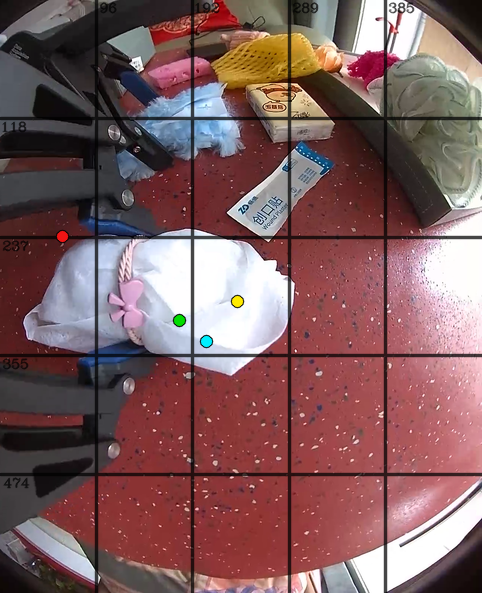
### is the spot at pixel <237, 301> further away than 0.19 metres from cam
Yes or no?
No

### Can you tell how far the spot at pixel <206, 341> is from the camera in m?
0.081 metres

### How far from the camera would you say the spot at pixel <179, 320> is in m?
0.083 metres

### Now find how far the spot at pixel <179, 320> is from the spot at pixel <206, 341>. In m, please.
0.013 metres

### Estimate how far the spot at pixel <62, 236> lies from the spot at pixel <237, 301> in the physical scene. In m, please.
0.166 metres

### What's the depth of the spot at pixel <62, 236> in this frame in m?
0.152 metres

